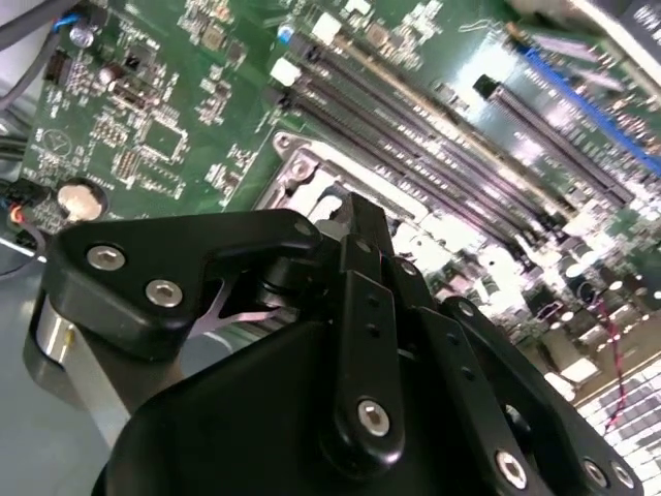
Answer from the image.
Q: Tell me the distance between the camera and the point at (528, 87). No need to be exact. Tell me briefly.
A: Estimated at 0.17m.
Q: Please tell me whether the point at (126, 190) or the point at (164, 222) is farther from the camera. Tell me briefly.
A: The point at (126, 190) is farther.
Q: Which is closer to the camera if you compare the point at (24, 148) and the point at (238, 57)? Tell me briefly.
A: The point at (238, 57) sits closer.
Q: Estimate, in the real 3D scene, the distance from the point at (24, 148) to the point at (238, 57). No need to be exact. Tell me briefly.
A: It comes to 0.12m.
Q: The point at (198, 189) is how far from the camera? No need to be exact. Tell me briefly.
A: 0.20m, roughly.
Q: Guess how far the point at (225, 32) is from the lens. No need to be exact. Tell me briefly.
A: Around 0.16m.
